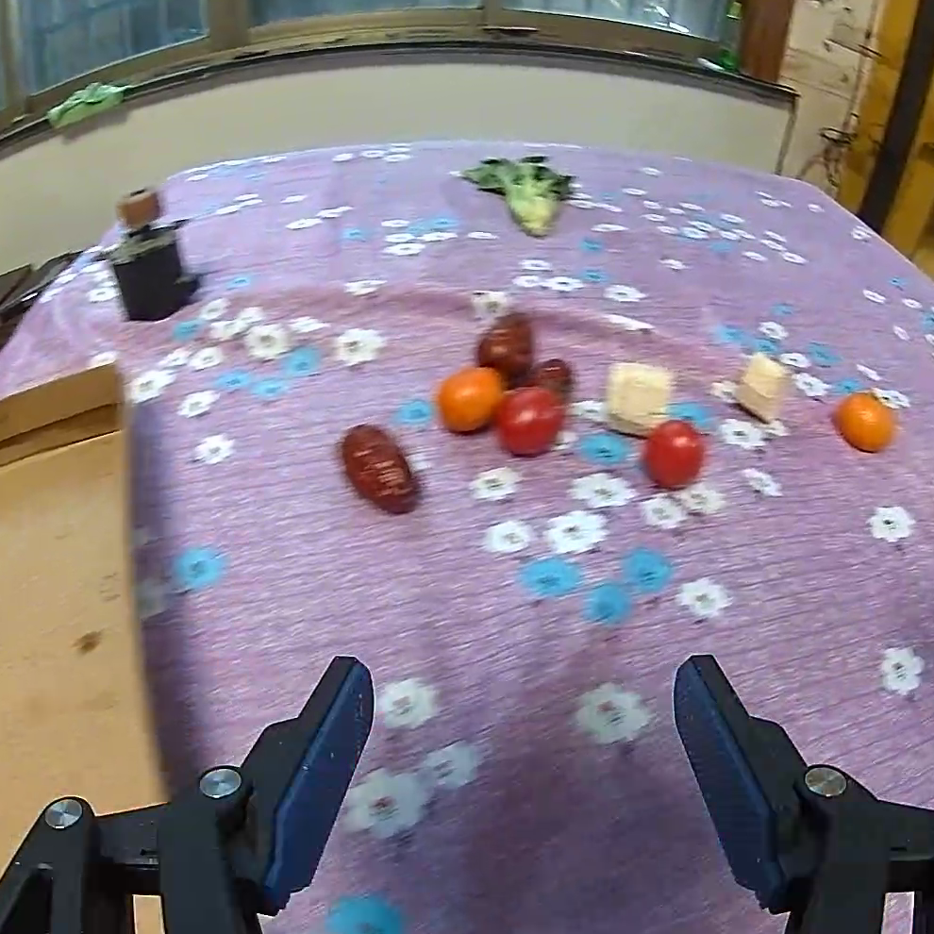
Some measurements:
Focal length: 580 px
Input: Which way does the red tomato at (674, 447) need to move relative to the camera to reach the leafy green vegetable at (532, 188), farther or closer?
Output: farther
Input: To bring the red tomato at (674, 447) to the leafy green vegetable at (532, 188), is the motion to the right or to the left in the image?
Output: left
Input: Given a 0.6 in finger opening, is the red tomato at (674, 447) too wide? (Y/N)
Output: Y
Input: Picture-wise, is the red tomato at (674, 447) up or down from the leafy green vegetable at (532, 188)?
Output: down
